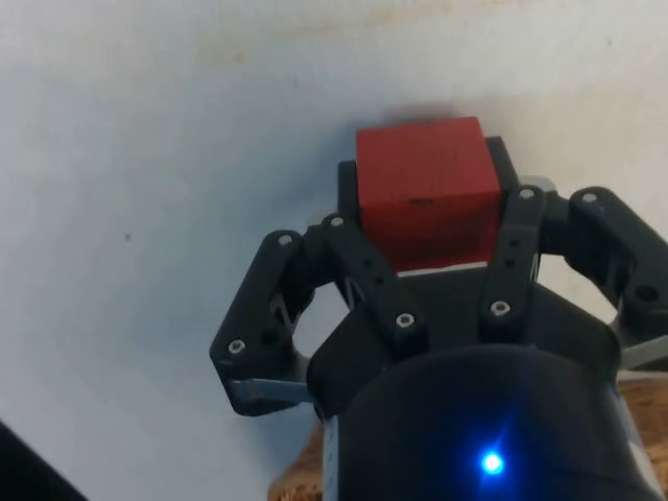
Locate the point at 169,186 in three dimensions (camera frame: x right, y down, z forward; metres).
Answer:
(-0.078, -0.036, 0.300)

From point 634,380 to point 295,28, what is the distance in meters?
0.307

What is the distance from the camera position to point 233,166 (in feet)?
0.955

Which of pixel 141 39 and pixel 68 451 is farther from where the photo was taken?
pixel 68 451

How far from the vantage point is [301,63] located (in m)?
0.255

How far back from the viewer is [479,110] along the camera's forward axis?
0.882 ft

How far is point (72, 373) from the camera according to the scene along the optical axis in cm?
40.6

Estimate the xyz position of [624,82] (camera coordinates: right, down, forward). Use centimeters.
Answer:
(11.7, -7.2, 25.9)

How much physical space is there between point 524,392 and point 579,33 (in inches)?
7.21

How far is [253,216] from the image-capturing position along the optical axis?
31.2 centimetres

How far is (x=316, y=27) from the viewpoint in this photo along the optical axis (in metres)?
0.245

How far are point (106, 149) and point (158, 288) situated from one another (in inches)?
3.58

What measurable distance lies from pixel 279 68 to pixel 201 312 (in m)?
0.160

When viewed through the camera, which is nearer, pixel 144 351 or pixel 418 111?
pixel 418 111

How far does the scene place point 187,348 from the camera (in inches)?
15.21

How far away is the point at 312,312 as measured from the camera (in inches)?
14.25

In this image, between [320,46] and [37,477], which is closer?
[320,46]

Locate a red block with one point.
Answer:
[426,172]
